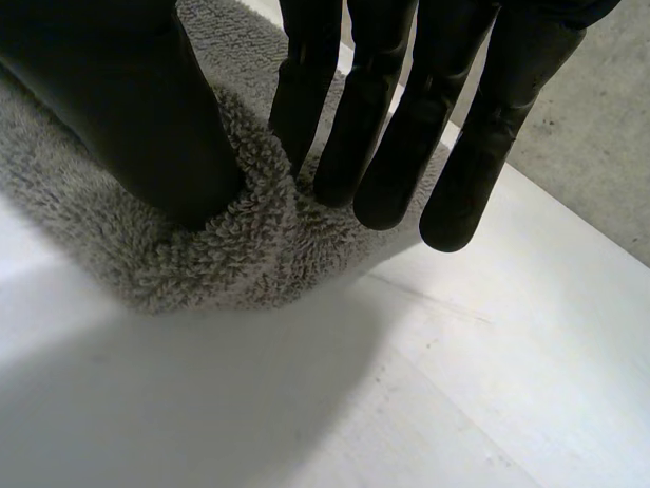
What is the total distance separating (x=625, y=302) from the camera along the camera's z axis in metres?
0.37

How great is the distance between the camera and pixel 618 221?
574 millimetres

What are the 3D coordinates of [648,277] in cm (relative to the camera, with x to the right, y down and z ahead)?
(40.1, 4.1, 51.6)

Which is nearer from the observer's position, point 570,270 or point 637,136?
point 570,270

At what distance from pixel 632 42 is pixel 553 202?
214mm

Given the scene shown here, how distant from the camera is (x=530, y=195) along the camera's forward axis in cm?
51.8

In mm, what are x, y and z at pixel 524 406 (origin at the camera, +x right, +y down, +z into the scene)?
(87, 71, 182)

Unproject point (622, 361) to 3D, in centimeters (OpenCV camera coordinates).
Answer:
(19.0, 7.5, 26.7)

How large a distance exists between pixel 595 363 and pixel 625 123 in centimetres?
44.2

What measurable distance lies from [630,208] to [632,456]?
0.48 meters

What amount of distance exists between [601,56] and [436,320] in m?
0.54

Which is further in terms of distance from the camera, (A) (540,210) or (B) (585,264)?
(A) (540,210)

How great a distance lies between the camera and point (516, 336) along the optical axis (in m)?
0.22

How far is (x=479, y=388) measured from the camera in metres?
0.18

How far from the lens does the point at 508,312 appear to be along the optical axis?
0.24m

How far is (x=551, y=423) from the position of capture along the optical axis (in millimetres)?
182

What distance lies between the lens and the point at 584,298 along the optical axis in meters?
0.32

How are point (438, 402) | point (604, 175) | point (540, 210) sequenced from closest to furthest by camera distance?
point (438, 402) → point (540, 210) → point (604, 175)

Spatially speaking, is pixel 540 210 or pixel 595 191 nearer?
pixel 540 210

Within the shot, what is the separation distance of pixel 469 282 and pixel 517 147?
0.46 meters

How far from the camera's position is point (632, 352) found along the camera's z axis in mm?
289

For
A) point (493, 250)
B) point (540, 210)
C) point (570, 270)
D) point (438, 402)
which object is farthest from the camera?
point (540, 210)

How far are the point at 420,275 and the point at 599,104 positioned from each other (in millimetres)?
502
